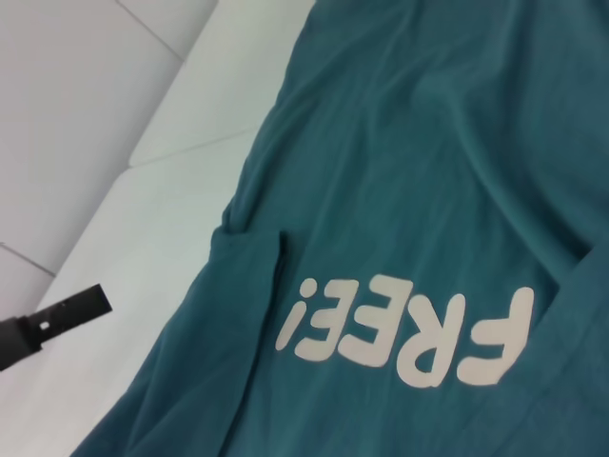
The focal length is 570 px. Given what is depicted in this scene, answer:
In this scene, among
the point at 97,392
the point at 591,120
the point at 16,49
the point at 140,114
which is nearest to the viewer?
the point at 591,120

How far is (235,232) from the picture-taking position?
484 millimetres

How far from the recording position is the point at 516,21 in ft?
1.28

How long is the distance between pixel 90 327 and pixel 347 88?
35.5 cm

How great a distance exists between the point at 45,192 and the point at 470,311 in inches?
26.05

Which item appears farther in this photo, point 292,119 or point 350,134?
point 292,119

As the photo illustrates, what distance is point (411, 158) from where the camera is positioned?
0.39m

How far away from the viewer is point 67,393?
549 millimetres

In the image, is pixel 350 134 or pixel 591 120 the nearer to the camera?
pixel 591 120

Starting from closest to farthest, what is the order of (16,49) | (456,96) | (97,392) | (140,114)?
(456,96) → (97,392) → (16,49) → (140,114)

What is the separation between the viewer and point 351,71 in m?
0.51

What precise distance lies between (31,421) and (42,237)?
28.8cm

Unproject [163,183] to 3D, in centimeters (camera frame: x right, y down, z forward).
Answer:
(-17.4, -5.8, 68.7)

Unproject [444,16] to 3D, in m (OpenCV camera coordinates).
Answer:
(0.106, -0.170, 0.459)

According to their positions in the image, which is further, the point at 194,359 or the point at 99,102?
the point at 99,102

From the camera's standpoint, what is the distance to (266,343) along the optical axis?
15.25 inches

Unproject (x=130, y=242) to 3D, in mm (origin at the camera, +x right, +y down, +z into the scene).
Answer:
(-202, 12, 654)

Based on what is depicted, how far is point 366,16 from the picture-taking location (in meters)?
0.55

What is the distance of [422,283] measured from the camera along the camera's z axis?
12.65 inches

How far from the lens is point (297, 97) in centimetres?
53.9

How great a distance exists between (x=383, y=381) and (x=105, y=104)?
2.231 feet

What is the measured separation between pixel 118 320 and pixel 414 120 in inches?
13.57

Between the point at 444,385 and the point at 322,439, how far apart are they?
3.01 inches
